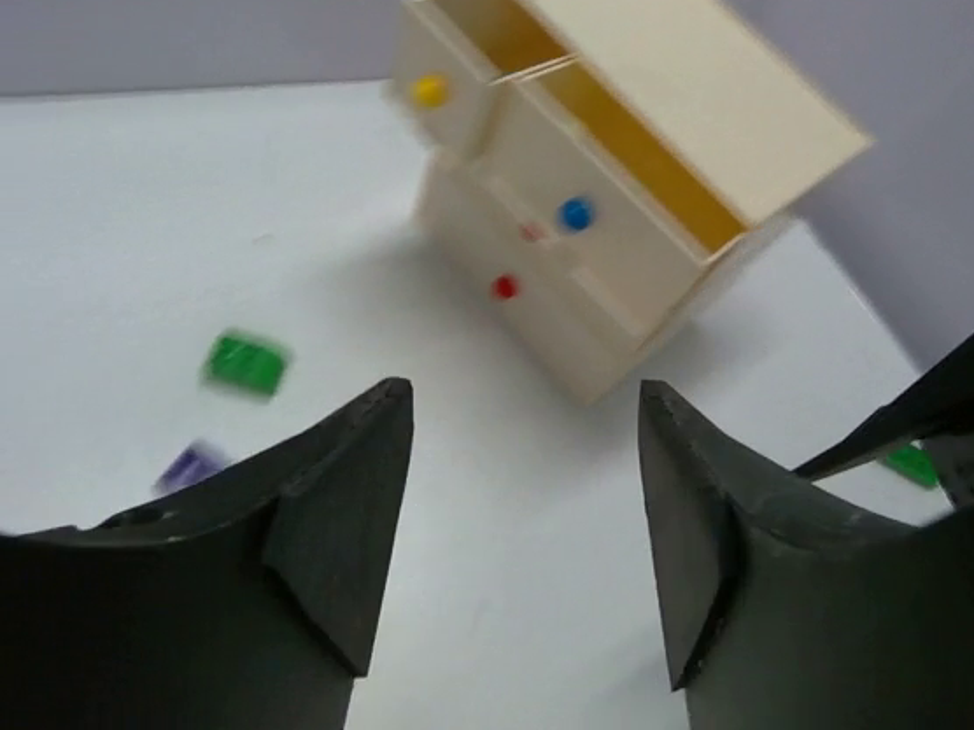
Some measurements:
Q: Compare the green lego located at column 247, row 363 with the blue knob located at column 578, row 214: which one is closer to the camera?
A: The blue knob, it seems.
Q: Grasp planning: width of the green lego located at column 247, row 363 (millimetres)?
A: About 48 millimetres.
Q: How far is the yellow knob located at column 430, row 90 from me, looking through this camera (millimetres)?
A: The yellow knob located at column 430, row 90 sits about 397 millimetres away.
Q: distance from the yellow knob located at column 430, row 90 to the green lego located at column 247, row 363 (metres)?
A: Roughly 0.221 metres.
